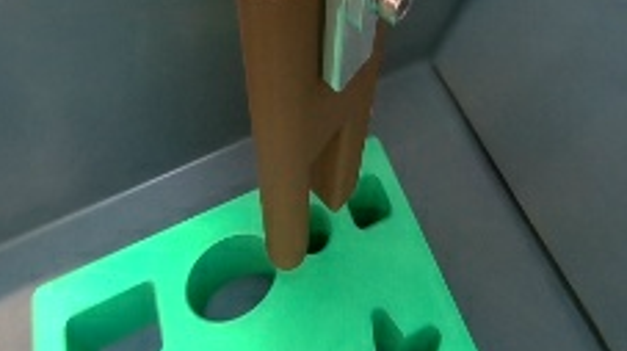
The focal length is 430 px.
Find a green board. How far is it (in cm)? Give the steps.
Location: (371, 286)
Endpoints: (34, 305), (454, 305)
Span in the image = 454 − 34 = 420 px
Actual span ≈ 24.2 cm
Depth = focal length × actual span / span in the image = 430 × 24.2 / 420 = 24.8 cm
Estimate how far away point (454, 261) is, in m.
0.31
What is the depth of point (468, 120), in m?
0.36
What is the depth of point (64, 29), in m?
0.27
